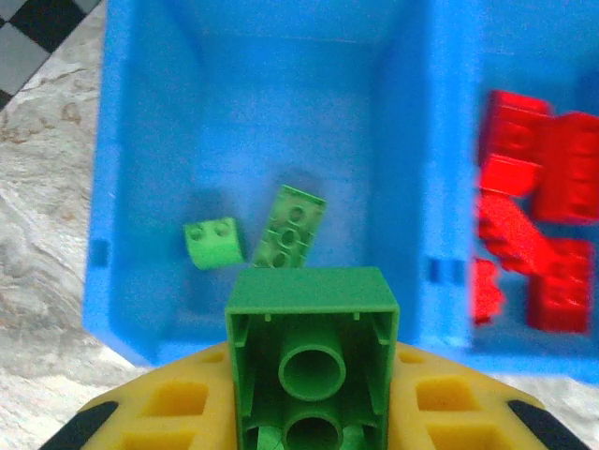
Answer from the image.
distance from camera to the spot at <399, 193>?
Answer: 20.0 centimeters.
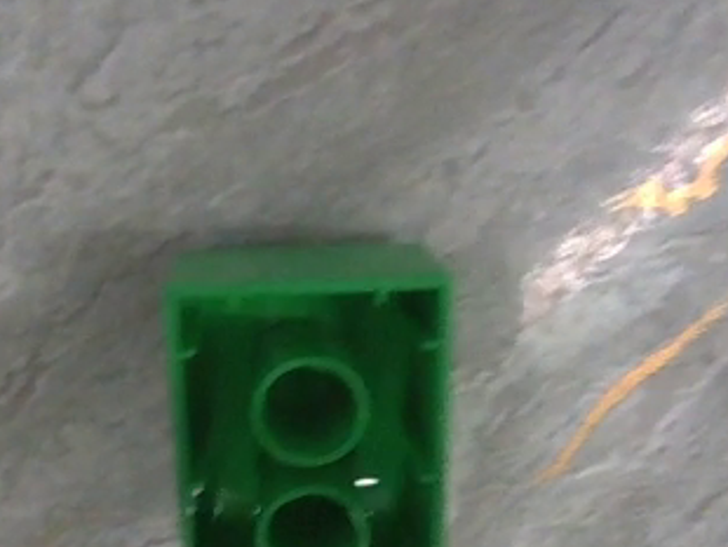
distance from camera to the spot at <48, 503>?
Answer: 12.7 centimeters.
